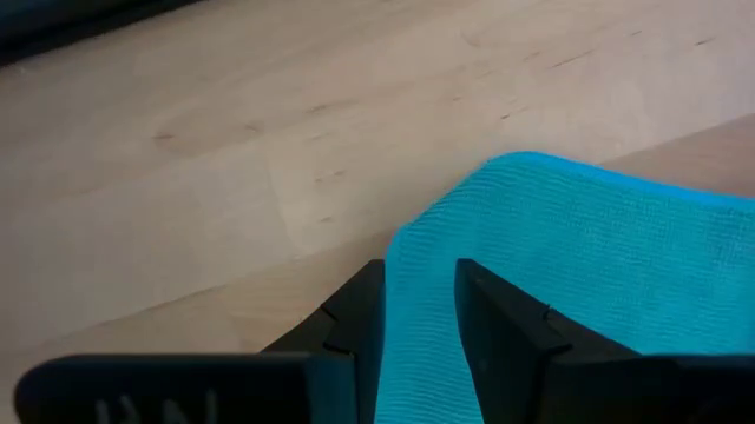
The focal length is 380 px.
so is the teal towel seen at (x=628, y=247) left of the tool tip or what
[a] No
[b] Yes
a
If the end effector travels 4cm straight along where it's pointed, does it stop short of the teal towel?
[a] No
[b] Yes
a
